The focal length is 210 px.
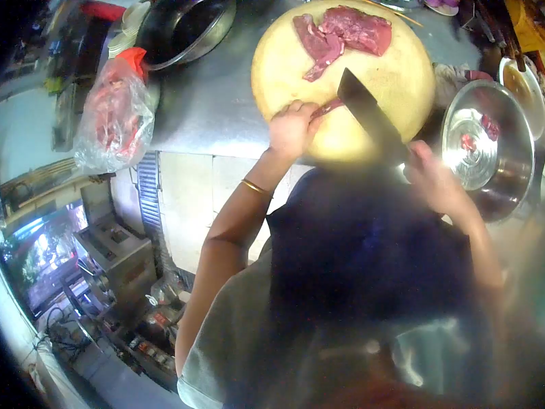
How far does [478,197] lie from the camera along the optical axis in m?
0.292

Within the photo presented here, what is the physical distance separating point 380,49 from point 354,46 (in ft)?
0.184

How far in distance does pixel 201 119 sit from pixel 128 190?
1754mm

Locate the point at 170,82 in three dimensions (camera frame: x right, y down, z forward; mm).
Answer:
(-382, -433, 598)

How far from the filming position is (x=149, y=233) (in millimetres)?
1804

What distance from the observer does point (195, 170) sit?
151.9 cm

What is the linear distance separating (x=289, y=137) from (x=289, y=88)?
5.32 inches

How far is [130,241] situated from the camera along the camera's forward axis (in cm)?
168.5

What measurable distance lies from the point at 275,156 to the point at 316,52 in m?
0.244

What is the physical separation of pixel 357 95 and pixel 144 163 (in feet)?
6.624

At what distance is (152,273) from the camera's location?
1.795 m

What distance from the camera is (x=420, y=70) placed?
0.294 m

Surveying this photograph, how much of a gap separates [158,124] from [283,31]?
0.536 meters

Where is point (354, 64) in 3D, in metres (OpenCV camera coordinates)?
(0.168, -0.304, 0.352)

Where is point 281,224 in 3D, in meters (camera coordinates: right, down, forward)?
(0.013, 0.029, 0.312)

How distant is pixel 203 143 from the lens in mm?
582

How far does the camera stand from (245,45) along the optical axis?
48.5 centimetres

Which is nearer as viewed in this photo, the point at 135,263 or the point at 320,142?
the point at 320,142

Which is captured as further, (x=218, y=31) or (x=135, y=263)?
(x=135, y=263)

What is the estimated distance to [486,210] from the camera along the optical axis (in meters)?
0.290
